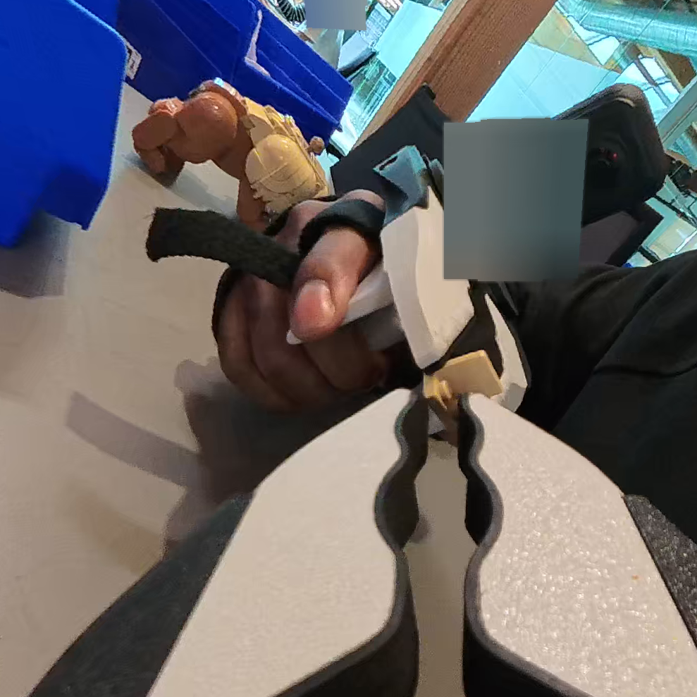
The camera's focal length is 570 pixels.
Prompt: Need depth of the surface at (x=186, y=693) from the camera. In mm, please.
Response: 62

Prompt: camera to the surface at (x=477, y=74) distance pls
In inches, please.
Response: 63.6

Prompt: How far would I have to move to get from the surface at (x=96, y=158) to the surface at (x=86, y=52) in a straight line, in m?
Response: 0.037

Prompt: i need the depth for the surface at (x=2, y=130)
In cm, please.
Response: 24.5

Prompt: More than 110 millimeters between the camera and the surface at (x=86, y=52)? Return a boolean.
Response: True

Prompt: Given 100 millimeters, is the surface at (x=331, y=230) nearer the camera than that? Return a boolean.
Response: False

